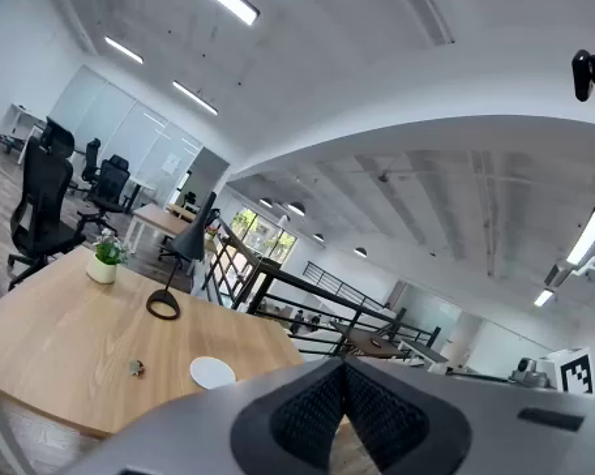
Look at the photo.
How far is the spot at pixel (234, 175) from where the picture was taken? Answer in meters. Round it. 5.24 m
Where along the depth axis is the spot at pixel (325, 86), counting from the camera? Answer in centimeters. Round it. 265 cm
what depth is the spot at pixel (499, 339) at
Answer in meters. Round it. 2.92 m
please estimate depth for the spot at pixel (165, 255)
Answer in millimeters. 3025 mm
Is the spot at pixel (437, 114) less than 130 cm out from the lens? yes
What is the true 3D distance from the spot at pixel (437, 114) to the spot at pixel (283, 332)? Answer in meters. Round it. 1.52 m
